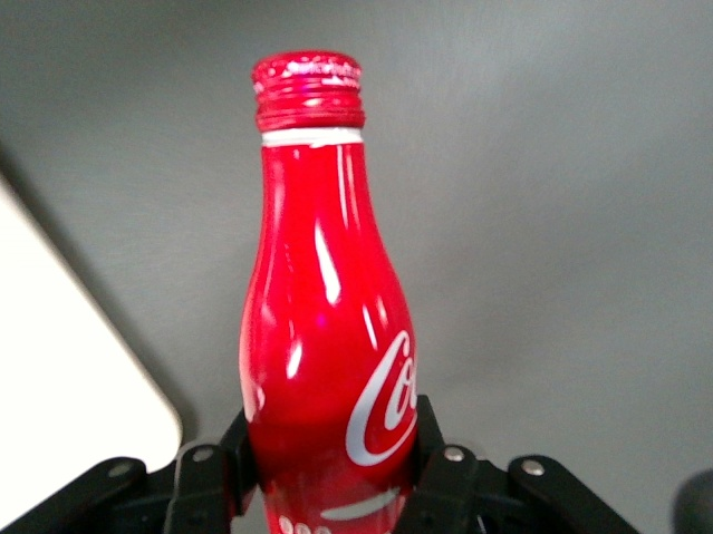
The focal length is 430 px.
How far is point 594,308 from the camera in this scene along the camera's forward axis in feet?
0.957

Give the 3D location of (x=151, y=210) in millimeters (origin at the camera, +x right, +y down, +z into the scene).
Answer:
(-131, -36, 274)

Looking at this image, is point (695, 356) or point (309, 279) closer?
point (309, 279)

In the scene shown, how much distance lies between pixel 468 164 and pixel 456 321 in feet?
0.342

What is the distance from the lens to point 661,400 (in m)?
0.305

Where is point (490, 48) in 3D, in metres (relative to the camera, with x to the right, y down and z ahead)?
(0.082, -0.134, 0.261)

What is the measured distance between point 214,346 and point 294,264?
0.214 m

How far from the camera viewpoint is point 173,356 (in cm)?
29.1

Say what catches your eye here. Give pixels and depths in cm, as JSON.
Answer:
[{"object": "bottle", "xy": [321, 335], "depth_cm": 9.9}]

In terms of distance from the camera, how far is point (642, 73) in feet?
0.871

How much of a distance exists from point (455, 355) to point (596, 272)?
4.33 inches

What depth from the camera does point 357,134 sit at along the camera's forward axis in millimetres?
106

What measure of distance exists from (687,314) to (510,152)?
0.172 metres

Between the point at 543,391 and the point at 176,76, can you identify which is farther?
the point at 543,391

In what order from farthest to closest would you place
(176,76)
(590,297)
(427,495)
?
(590,297)
(176,76)
(427,495)

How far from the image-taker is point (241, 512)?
11.7cm

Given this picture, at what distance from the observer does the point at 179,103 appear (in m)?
0.263

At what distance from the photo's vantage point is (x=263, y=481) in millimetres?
120
